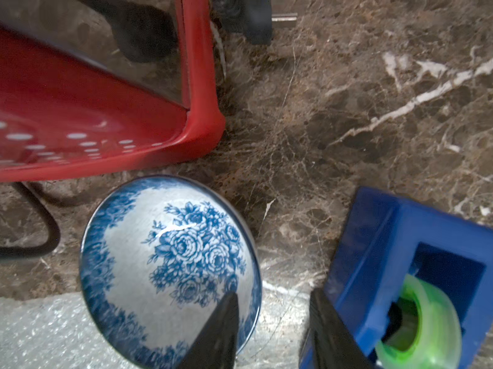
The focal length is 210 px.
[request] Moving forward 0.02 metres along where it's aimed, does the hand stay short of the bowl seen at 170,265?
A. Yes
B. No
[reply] A.
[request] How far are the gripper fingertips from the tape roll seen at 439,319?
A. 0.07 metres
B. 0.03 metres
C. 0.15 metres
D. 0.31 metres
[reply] A.
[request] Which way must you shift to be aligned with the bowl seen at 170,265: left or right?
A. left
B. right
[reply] A.
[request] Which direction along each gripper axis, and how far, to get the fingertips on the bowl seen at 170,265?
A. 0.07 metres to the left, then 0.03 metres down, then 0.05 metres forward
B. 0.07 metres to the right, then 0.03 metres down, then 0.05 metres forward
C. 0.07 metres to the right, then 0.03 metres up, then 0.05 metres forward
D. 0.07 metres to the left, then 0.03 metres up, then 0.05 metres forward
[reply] A.
